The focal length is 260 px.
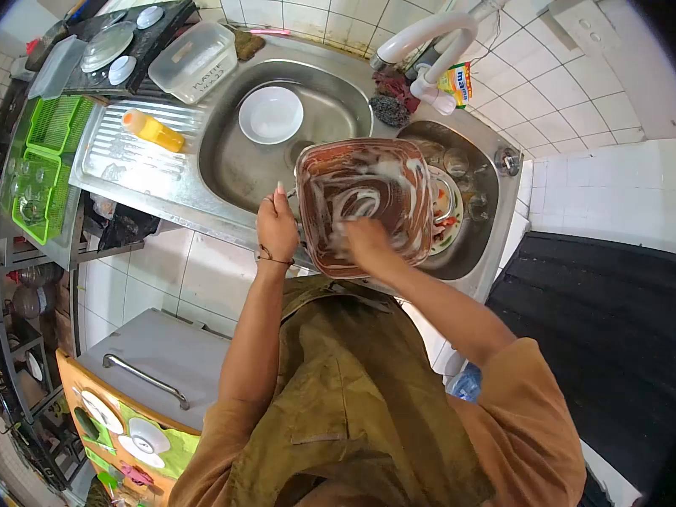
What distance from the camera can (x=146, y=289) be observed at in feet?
3.99

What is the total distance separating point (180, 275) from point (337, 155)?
1.17 meters

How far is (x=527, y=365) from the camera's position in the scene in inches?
8.94

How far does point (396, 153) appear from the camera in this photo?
49.7 centimetres

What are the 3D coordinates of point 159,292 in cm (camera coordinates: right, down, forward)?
(-102.0, 22.1, 122.9)

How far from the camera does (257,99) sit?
22.19 inches

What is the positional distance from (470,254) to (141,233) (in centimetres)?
102.3

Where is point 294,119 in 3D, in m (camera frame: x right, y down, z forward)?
(-0.102, -0.329, 0.574)

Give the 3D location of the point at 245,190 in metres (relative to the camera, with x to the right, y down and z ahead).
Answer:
(-0.229, -0.160, 0.611)

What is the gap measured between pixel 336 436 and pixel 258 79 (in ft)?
2.34

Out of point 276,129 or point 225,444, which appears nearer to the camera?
point 225,444

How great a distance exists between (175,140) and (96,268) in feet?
4.78

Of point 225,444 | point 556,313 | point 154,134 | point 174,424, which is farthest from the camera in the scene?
point 556,313

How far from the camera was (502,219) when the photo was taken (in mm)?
595

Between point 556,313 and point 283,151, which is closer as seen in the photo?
point 283,151

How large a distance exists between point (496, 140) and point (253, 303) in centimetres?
69.4

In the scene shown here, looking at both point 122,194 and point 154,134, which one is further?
point 122,194

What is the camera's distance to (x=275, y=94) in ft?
1.85

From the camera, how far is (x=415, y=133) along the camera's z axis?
0.59 metres

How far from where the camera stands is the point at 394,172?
52.0cm

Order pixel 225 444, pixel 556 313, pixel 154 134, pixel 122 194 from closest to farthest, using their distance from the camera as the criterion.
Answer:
pixel 225 444 → pixel 154 134 → pixel 122 194 → pixel 556 313

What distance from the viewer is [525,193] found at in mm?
1498

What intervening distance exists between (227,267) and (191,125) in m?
0.90
